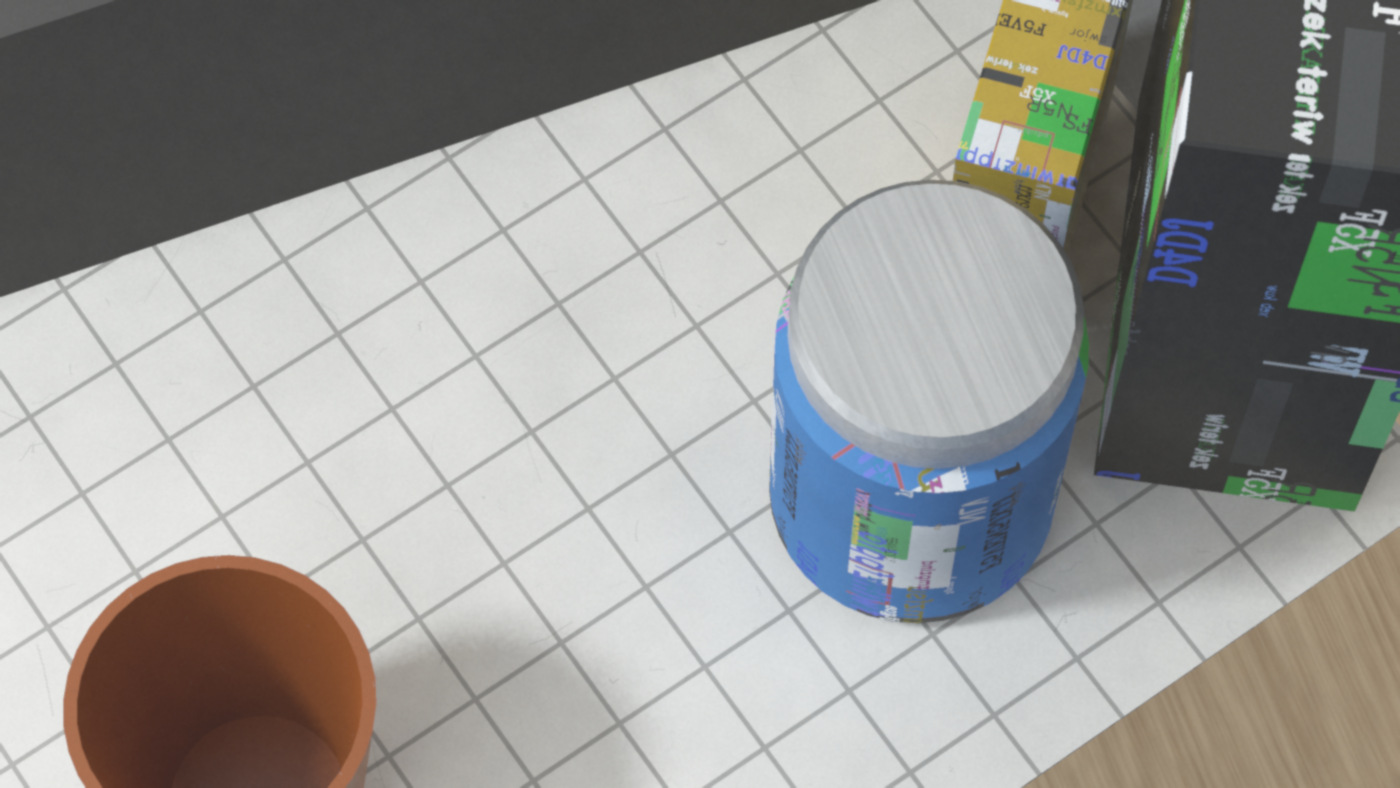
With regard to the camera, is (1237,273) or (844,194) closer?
(1237,273)

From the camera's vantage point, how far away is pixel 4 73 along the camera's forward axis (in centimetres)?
82.2

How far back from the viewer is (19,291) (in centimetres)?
91.6

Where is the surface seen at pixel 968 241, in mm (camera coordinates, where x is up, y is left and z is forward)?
(33, -58, 798)

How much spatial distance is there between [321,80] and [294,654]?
0.455 ft

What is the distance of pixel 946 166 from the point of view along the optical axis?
36.56 inches

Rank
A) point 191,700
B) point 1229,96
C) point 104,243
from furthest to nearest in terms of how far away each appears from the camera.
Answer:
point 104,243 → point 191,700 → point 1229,96

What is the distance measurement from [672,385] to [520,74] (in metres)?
0.09

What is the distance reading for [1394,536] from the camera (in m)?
1.67

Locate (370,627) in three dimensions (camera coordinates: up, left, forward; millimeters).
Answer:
(-55, 78, 882)

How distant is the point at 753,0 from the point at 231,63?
0.14 meters

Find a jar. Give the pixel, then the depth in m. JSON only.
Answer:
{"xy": [924, 399], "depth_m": 0.784}

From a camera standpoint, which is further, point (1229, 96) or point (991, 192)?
point (991, 192)

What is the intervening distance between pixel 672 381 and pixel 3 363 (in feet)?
0.54

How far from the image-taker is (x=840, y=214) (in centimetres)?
80.1

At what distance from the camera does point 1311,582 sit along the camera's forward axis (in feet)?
2.91

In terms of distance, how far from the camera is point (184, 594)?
0.81 metres

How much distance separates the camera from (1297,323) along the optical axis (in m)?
0.80
